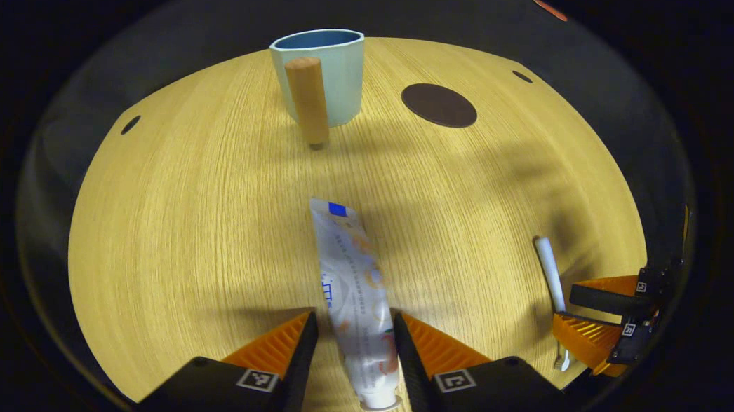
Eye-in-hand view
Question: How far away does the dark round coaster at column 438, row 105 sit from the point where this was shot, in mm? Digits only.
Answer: 218

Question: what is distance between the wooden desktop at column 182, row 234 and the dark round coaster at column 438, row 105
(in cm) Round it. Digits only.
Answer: 29

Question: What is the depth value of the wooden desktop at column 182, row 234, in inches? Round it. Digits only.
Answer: 6

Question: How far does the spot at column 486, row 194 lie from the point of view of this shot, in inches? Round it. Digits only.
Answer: 7

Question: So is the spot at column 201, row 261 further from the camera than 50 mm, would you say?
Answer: Yes.

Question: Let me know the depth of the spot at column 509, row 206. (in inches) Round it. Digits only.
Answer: 7

